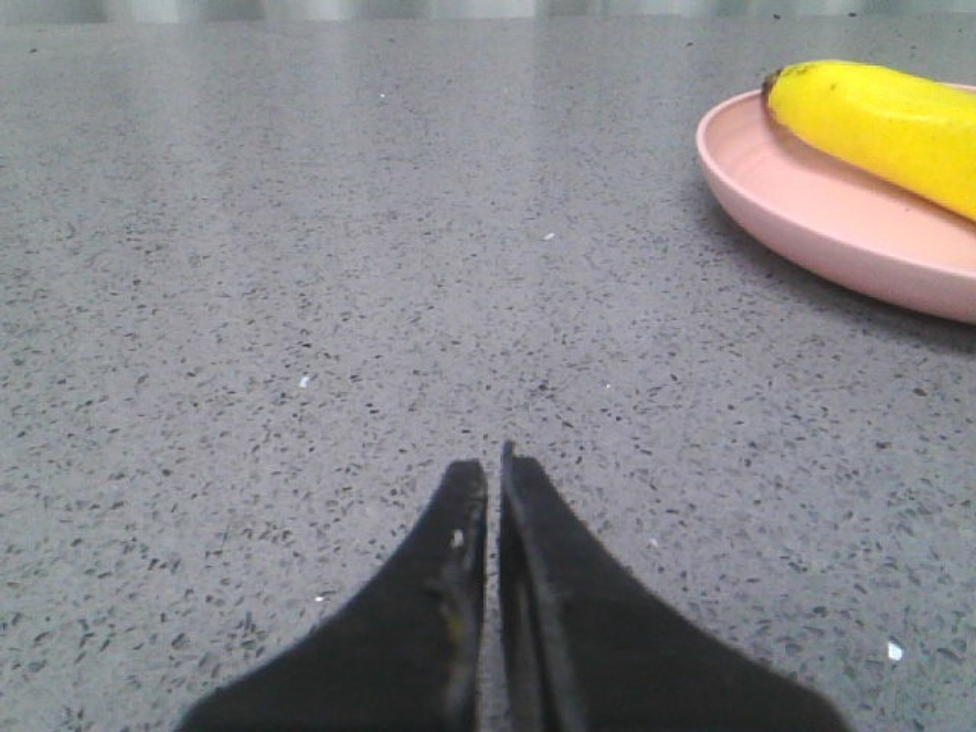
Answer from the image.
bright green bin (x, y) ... Not in view
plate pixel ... (x=824, y=212)
